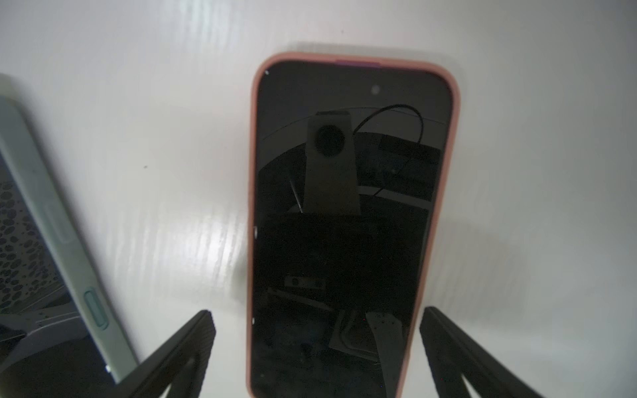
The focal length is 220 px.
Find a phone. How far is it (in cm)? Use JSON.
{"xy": [352, 126], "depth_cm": 8.4}
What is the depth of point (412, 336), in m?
0.104
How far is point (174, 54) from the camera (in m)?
0.089
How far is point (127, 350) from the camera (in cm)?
11.5
